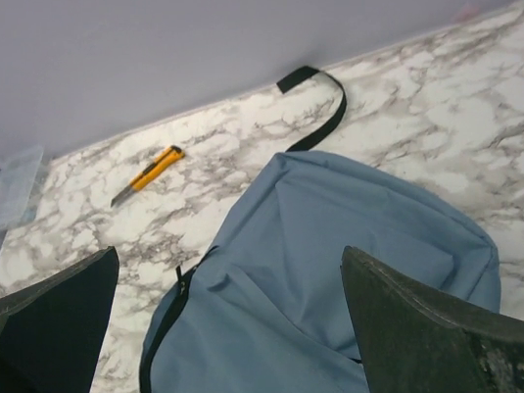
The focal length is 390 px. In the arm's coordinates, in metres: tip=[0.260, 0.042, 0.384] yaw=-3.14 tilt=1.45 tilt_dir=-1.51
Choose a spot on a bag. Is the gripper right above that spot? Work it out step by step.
Bag: at (318, 301)
Spot straight below the gripper: (378, 381)
Error right in the image ≈ -0.032 m
Error up in the image ≈ 0.067 m
Image right, in the arm's axes = (cos(yaw), sin(yaw)) = (cos(-3.14), sin(-3.14)) = (-1.000, -0.002)
Image up, in the arm's axes = (-sin(yaw), cos(yaw)) = (0.002, -1.000)
Move = error right × image right + error up × image up = -0.032 × (-1.000, -0.002) + 0.067 × (0.002, -1.000) = (0.032, -0.067) m
Target = tip + move = (0.260, 0.042) + (0.032, -0.067) = (0.292, -0.025) m
Distance to move = √(0.032² + (-0.067)²) = 0.074 m
Lined up (within 0.02 m)? 0.074 ≥ 0.02, so no
